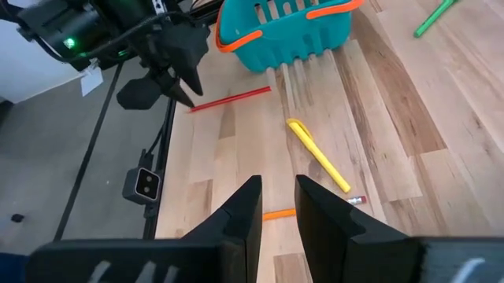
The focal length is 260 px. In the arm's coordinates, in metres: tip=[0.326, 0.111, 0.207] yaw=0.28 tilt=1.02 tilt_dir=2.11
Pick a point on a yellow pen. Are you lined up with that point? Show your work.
Yellow pen: pixel (296, 126)
Going straight down, the gripper lands at: (344, 266)
Offset right in the picture ≈ -0.031 m
Offset up in the picture ≈ 0.185 m
Picture right, in the arm's axes = (cos(yaw), sin(yaw)) = (cos(0.28), sin(0.28)) = (0.961, 0.276)
Picture up, in the arm's axes = (-sin(yaw), cos(yaw)) = (-0.276, 0.961)
Move = offset right × picture right + offset up × picture up = -0.031 × (0.961, 0.276) + 0.185 × (-0.276, 0.961) = (-0.081, 0.169) m
Target = tip + move = (0.326, 0.111) + (-0.081, 0.169) = (0.245, 0.280) m
Distance to move = √((-0.081)² + 0.169²) = 0.187 m
Lined up (within 0.02 m)? 0.187 ≥ 0.02, so no
